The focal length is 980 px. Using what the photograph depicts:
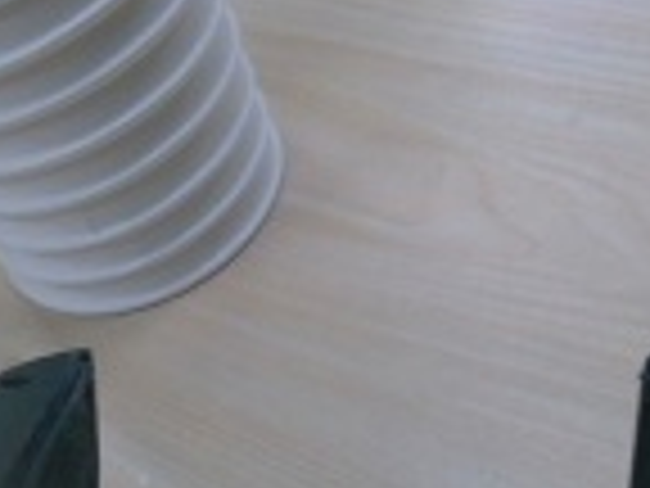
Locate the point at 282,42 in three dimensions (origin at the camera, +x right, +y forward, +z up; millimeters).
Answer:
(-14, 324, 63)

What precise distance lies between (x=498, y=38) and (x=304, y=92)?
58mm

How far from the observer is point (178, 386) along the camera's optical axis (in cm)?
23.6

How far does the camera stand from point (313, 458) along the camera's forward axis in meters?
0.211

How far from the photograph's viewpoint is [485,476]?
0.648ft

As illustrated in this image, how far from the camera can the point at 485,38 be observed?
0.297 metres

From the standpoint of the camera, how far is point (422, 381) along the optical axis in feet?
0.714

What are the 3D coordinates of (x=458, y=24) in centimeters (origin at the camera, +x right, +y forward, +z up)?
(3.9, 30.5, 6.4)

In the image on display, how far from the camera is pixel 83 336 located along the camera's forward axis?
25.5cm

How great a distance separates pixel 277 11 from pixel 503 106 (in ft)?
0.322

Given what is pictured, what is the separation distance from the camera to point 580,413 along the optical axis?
0.202m

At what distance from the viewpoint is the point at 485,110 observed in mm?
275

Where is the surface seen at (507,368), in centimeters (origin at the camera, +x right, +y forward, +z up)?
(4.0, 21.4, -2.7)

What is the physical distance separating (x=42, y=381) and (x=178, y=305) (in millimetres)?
157

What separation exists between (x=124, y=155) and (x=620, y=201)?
0.118 metres

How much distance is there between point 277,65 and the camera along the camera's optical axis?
1.037 ft
